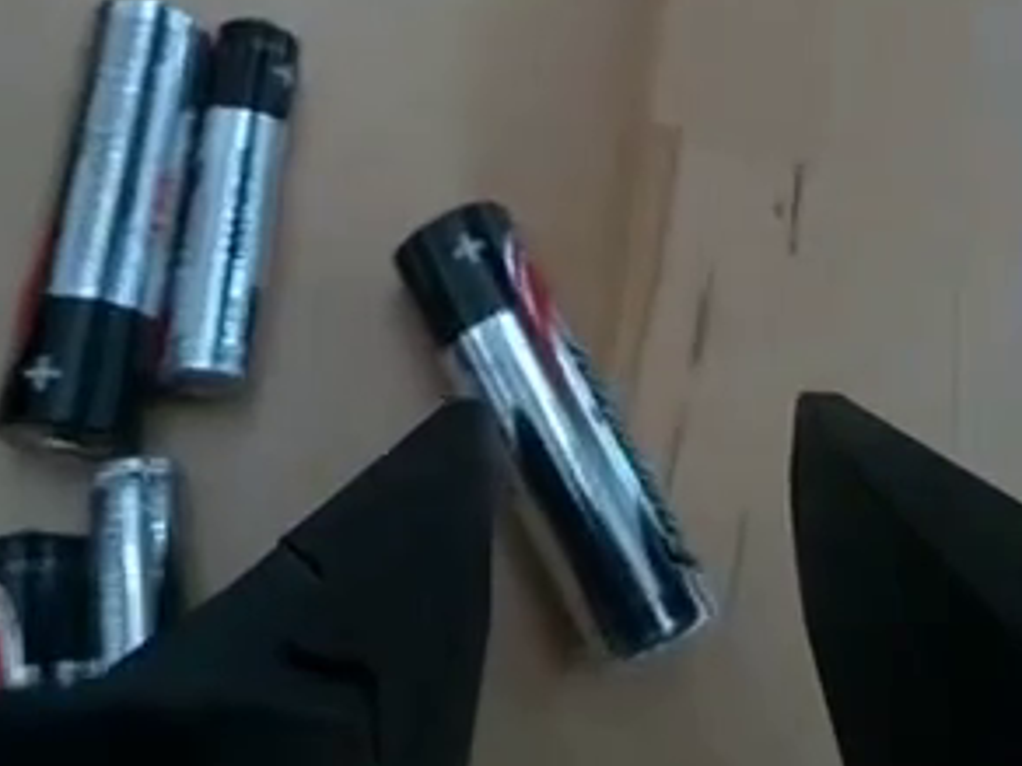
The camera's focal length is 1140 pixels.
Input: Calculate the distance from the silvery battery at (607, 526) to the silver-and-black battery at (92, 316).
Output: 54 millimetres
